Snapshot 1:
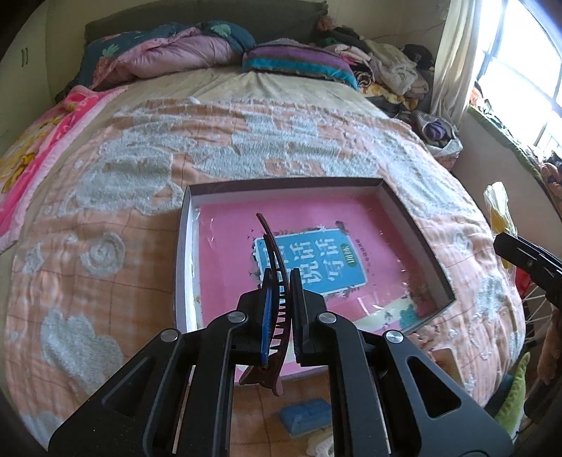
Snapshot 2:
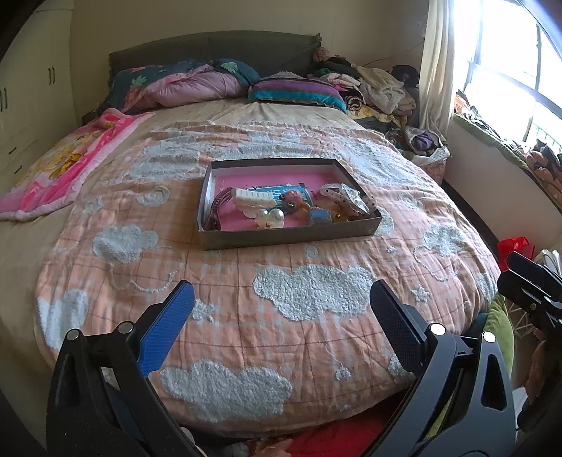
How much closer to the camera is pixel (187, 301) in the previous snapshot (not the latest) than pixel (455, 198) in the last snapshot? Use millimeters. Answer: 1214
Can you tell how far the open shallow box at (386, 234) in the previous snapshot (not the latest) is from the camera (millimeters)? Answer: 293
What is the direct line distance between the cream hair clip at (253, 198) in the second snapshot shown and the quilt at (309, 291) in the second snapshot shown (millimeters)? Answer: 174
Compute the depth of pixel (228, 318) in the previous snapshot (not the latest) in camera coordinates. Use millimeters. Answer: 77
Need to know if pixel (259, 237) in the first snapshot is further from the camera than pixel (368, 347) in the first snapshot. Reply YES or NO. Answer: YES
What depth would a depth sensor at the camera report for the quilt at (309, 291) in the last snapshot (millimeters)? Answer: 283
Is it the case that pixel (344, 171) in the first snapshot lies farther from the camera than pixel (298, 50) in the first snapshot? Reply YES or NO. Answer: NO
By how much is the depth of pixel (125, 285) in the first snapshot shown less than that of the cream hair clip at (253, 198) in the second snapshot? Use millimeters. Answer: 165
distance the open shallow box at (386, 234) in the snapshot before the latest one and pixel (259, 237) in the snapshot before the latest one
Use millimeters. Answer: 185
